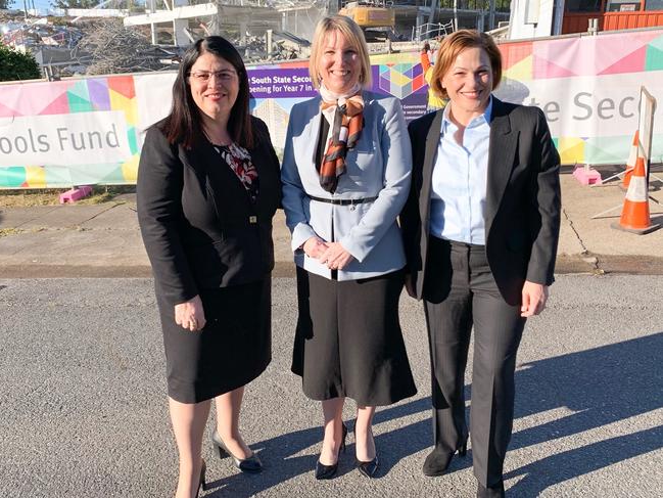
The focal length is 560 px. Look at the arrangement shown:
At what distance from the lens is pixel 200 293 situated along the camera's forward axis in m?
2.34

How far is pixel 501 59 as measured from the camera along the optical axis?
7.60ft

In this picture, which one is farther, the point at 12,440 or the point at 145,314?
the point at 145,314

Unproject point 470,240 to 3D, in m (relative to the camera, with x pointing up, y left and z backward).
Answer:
(0.03, -0.58, -2.32)

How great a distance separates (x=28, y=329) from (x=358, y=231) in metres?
3.32

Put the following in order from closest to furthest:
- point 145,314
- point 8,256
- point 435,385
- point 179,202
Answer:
point 179,202 → point 435,385 → point 145,314 → point 8,256

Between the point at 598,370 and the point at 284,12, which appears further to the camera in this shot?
the point at 284,12

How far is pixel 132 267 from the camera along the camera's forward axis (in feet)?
19.0

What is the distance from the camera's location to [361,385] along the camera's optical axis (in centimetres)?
254

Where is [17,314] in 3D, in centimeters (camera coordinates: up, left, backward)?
(-55, 265, -472)

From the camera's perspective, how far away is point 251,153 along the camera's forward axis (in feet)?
7.86

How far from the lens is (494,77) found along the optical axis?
2307 millimetres

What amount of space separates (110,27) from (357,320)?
25528mm

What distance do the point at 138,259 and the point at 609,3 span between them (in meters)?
15.1

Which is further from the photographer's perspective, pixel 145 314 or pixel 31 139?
pixel 31 139

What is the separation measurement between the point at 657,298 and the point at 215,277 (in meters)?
3.73

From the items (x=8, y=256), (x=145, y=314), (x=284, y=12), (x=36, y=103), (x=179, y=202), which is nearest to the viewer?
(x=179, y=202)

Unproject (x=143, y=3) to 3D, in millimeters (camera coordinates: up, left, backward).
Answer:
(28248, 21655, -64294)

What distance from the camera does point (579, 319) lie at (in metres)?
4.14

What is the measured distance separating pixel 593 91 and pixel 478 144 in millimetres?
6008

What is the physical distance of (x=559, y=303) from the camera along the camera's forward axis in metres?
4.44

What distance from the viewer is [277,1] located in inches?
2057

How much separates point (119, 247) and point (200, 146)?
4.63 m
